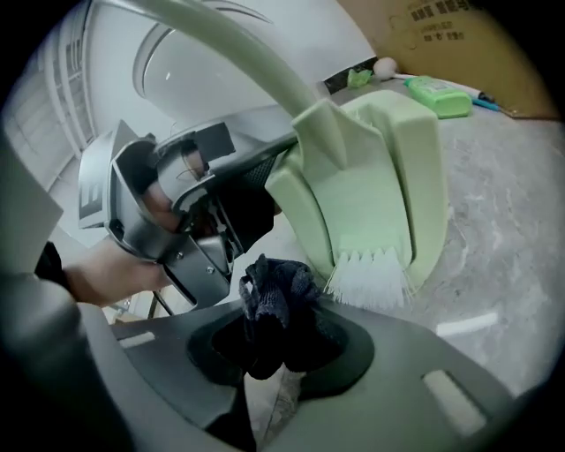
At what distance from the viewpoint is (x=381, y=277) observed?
0.206 feet

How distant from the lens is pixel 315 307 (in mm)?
62

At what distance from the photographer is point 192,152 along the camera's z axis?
6.8cm

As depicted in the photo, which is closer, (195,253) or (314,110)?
(314,110)

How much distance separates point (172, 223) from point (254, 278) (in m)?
0.075

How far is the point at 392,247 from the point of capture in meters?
0.063

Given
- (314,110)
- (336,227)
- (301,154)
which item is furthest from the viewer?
(336,227)

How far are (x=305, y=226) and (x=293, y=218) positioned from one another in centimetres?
1.0

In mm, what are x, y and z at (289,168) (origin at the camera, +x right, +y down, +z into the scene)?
(4, -34, 72)

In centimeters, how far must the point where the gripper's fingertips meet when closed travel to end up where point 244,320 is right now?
5.1

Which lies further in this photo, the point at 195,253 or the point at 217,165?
the point at 195,253

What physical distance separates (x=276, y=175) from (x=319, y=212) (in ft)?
0.119

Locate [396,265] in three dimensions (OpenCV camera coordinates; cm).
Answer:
(6.7, 2.2, 6.2)

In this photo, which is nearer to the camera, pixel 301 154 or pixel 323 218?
pixel 301 154

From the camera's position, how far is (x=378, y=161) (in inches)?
2.54

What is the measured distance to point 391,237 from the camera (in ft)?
0.199

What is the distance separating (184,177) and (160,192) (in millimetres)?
22

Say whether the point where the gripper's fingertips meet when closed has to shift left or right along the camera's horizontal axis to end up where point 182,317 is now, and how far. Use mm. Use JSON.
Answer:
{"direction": "left", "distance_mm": 39}

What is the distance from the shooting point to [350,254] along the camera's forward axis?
7.6 centimetres

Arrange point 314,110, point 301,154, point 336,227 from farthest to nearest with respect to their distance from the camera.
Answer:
point 336,227, point 301,154, point 314,110

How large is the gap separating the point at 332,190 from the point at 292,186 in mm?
24

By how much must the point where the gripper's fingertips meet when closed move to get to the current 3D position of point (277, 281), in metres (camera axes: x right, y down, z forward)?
(0.004, -0.023, -0.035)

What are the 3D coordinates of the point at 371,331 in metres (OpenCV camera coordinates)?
(0.035, 0.040, 0.038)

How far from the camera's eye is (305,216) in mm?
88

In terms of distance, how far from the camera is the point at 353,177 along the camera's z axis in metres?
0.064
